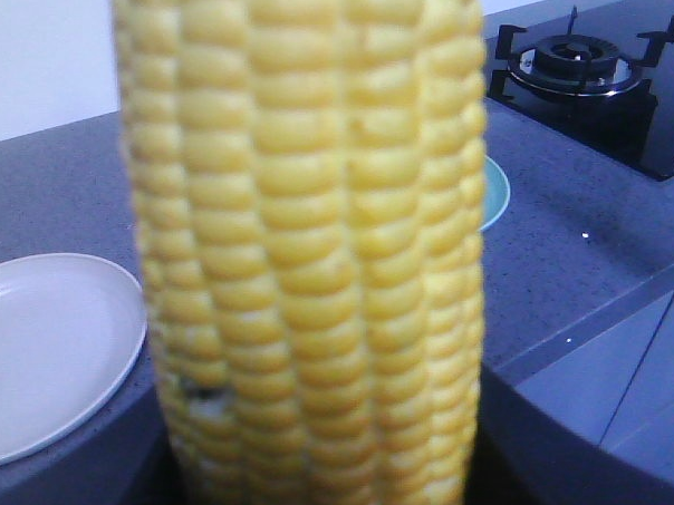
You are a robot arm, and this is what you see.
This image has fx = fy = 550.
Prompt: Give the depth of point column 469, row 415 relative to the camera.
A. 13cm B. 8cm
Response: B

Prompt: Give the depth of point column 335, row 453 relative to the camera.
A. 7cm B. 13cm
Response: A

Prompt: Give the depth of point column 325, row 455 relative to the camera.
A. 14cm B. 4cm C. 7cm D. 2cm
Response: C

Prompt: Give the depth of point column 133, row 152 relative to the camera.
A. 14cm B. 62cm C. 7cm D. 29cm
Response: C

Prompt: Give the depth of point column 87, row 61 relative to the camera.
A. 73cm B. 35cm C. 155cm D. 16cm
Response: A

